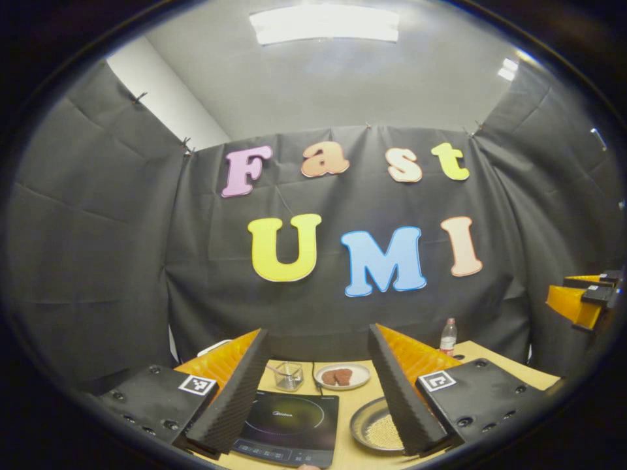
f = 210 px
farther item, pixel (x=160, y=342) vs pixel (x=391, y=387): Pixel (x=160, y=342)
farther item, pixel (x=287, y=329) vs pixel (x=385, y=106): Pixel (x=385, y=106)
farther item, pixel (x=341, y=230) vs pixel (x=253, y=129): Pixel (x=253, y=129)
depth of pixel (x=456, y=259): 83.2 centimeters
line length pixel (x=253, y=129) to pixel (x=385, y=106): 199.0 centimeters
